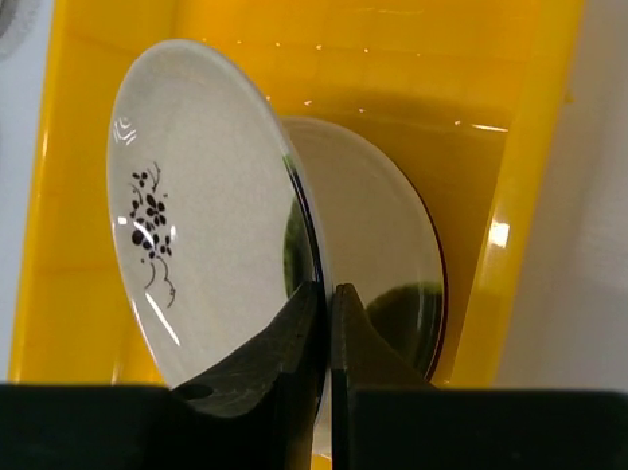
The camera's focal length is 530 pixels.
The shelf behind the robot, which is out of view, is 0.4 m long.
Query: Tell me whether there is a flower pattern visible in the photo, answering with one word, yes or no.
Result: Yes
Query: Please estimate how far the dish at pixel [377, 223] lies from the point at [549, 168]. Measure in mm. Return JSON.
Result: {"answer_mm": 72}
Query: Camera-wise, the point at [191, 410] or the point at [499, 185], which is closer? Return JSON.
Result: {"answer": "point at [191, 410]"}
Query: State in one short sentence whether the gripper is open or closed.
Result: The gripper is closed on the rim of a plate.
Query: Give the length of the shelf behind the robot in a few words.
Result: 0.4 m
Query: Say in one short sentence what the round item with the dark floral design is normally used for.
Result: It is normally used for serving or eating food.
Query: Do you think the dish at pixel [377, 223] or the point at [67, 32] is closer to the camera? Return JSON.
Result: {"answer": "dish at pixel [377, 223]"}
